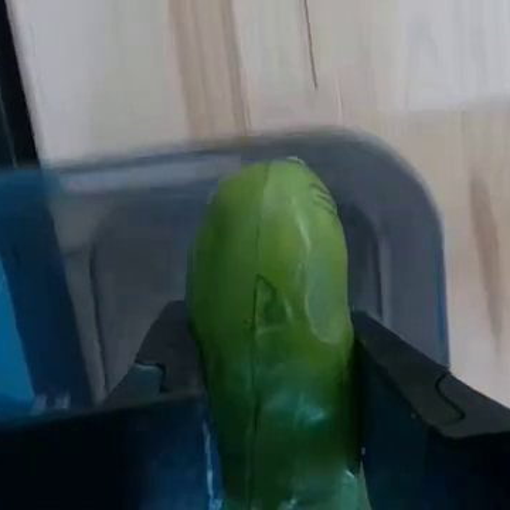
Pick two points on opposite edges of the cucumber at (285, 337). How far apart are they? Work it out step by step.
True size: about 2.8 cm
Edges: (197, 346), (352, 331)
Size in pixels = sqrt((352 - 197)^2 + (346 - 331)^2) = 156 px
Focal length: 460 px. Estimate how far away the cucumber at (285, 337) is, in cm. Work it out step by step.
Distance = focal length * true size / size in pixels = 460 * 2.8 / 156 = 8.3 cm
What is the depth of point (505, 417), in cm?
6.2
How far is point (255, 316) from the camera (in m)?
0.078
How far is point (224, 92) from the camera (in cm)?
18.3
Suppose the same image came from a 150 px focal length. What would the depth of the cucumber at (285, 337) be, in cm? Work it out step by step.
Distance = focal length * true size / size in pixels = 150 * 2.8 / 156 = 2.7 cm
